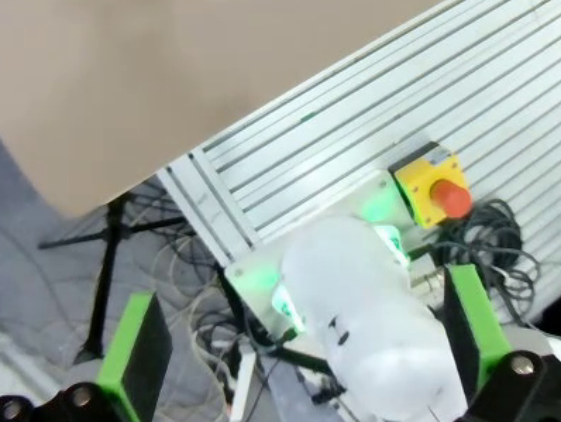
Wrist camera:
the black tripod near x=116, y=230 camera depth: 97.8 centimetres.
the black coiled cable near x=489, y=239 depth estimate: 70.9 centimetres.
